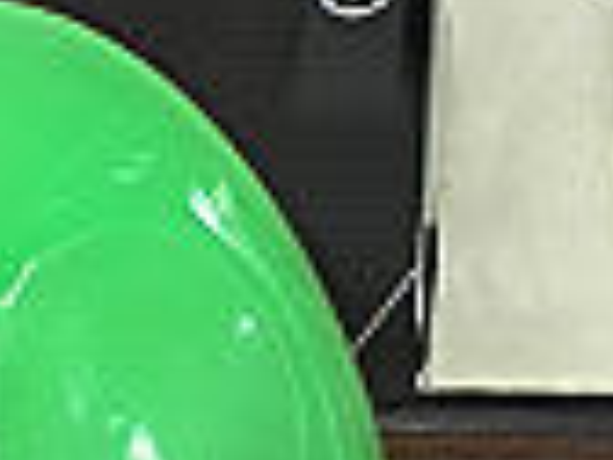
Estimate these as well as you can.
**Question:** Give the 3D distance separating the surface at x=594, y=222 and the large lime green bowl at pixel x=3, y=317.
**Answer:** 634 millimeters.

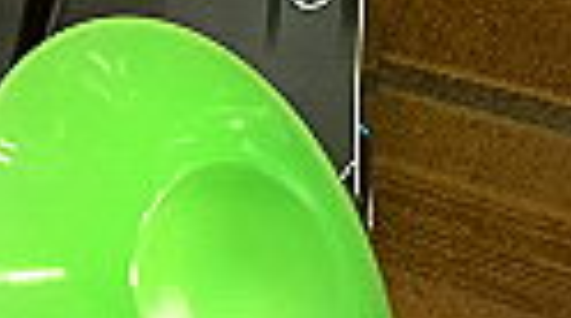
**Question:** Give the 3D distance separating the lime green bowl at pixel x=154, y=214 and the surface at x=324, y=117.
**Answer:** 285 millimeters.

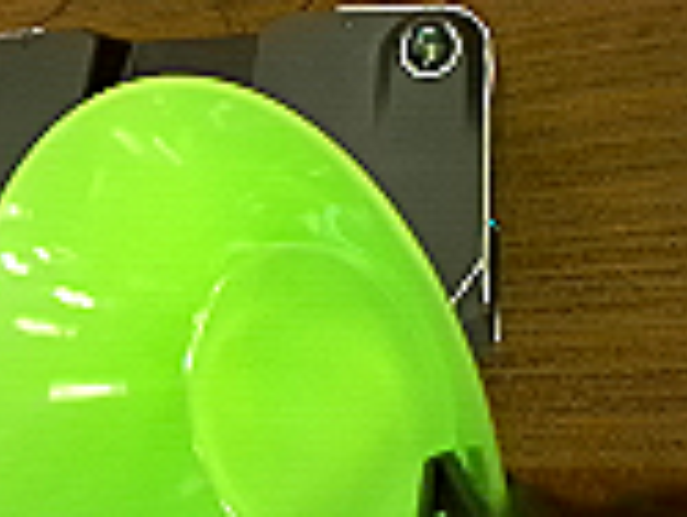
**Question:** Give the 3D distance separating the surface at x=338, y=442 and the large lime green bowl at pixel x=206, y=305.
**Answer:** 69 millimeters.

